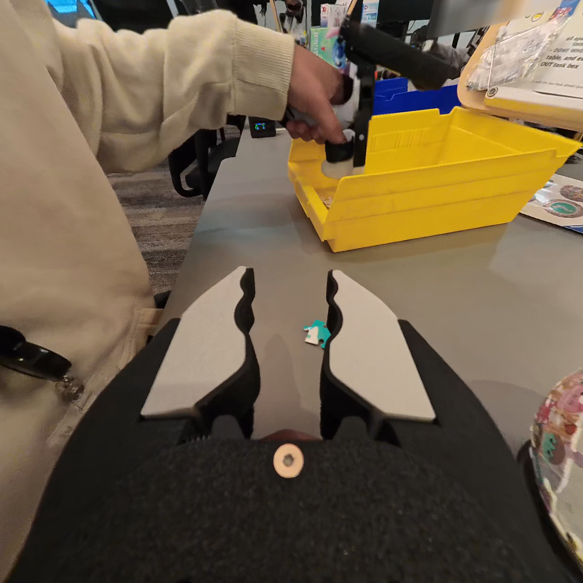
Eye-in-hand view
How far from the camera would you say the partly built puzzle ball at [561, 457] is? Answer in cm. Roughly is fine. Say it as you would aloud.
Eleven centimetres
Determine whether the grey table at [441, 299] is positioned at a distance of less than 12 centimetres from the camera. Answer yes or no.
No
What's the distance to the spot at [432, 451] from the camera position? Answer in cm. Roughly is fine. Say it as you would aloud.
Five centimetres
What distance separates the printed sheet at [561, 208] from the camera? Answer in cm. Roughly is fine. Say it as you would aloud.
Thirty-five centimetres
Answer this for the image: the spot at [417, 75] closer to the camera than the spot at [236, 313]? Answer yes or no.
No
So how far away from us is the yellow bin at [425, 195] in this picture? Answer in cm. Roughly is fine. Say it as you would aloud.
Twenty-eight centimetres
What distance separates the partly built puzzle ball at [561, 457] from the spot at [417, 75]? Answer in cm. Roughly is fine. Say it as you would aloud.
Thirty-six centimetres
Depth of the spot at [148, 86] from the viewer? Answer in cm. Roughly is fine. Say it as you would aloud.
Twenty-seven centimetres
